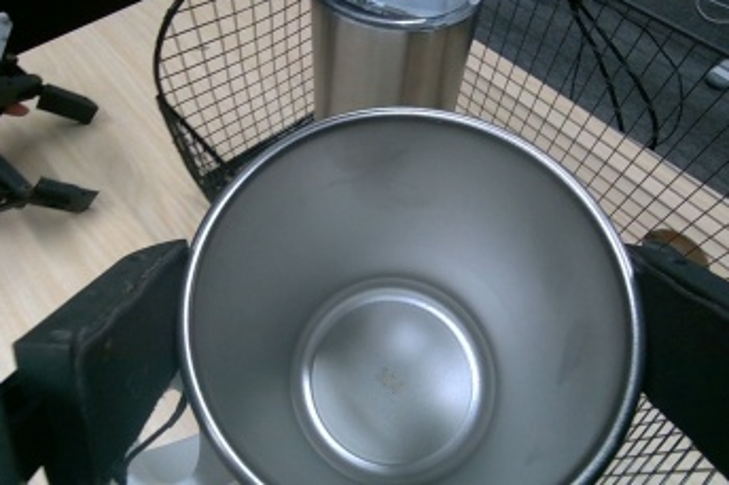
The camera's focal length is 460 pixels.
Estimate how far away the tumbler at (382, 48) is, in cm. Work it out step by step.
True size ≈ 7.9 cm
Edge pixels: (314, 48), (469, 48)
Size in pixels = 469 − 314 = 155 px
Distance = focal length × true size / size in pixels = 460 × 7.9 / 155 = 23.4 cm
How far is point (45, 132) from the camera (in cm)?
39.8
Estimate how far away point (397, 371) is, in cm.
11.0
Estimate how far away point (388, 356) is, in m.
0.112
